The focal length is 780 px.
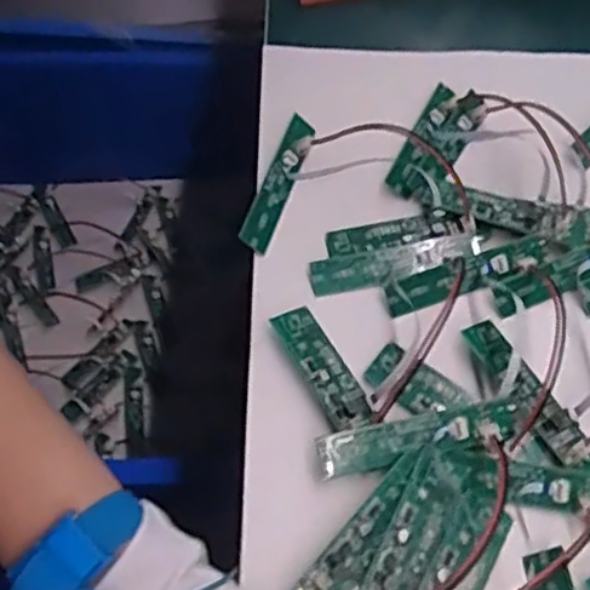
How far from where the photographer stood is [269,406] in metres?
0.36

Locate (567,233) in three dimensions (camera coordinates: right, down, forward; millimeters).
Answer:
(136, -31, 383)

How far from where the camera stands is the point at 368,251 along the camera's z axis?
15.43 inches

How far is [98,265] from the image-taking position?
2.709 feet

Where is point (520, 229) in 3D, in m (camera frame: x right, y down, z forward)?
(0.114, -0.033, 0.388)

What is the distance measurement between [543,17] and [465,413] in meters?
0.36

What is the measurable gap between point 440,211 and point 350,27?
0.644 ft

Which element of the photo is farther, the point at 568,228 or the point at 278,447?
the point at 568,228

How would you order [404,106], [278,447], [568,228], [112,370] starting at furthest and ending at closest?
1. [112,370]
2. [404,106]
3. [568,228]
4. [278,447]

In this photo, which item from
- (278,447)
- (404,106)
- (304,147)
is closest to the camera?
(278,447)

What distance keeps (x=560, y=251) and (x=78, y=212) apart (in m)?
0.61

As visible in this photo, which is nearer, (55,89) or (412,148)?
(412,148)

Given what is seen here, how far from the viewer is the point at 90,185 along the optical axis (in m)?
0.89

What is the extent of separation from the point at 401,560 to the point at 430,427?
53 mm

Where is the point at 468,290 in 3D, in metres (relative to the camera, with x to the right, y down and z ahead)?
(0.085, -0.003, 0.382)

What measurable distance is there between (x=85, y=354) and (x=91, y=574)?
0.51 m

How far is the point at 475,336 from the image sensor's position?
0.36m

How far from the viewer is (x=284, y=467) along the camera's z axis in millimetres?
342

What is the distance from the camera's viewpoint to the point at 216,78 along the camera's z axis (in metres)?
0.82

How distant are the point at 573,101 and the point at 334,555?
0.32 metres

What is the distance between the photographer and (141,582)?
0.938 feet

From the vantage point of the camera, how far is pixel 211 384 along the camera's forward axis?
2.452 ft
